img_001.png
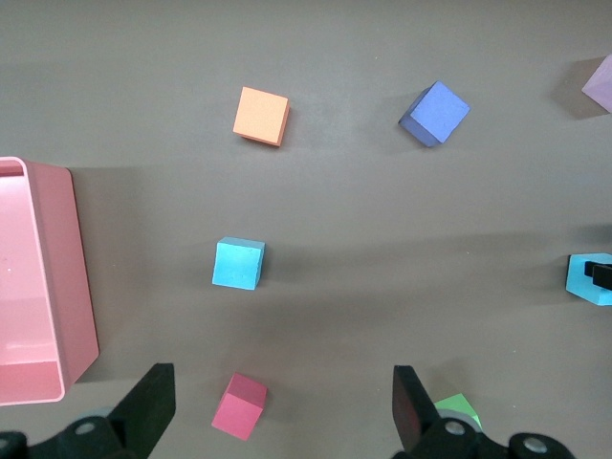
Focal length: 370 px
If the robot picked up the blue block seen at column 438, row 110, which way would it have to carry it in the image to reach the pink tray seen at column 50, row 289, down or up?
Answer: Down
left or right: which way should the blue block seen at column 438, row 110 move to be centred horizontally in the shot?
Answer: Left
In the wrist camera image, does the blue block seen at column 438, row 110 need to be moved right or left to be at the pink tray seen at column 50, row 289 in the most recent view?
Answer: Left
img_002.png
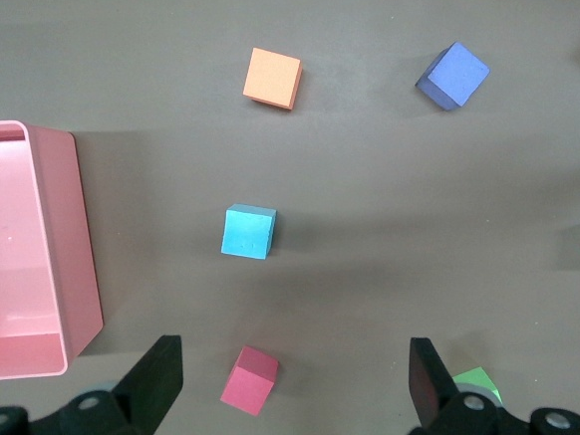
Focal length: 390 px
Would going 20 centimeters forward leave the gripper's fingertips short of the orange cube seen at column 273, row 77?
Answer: Yes
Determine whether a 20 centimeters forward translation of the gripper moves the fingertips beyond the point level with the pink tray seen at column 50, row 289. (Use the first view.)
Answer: No
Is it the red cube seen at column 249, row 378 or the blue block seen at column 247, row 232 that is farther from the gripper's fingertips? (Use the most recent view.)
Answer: The red cube
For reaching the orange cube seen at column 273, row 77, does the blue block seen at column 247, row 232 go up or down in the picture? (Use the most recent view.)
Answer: Up
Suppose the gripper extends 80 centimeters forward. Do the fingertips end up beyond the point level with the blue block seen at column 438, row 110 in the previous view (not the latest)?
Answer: Yes
